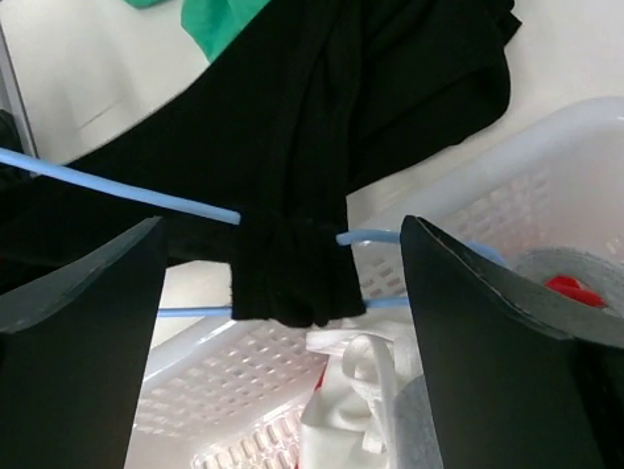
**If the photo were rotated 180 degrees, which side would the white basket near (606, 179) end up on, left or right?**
left

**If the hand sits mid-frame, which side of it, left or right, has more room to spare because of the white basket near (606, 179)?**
left

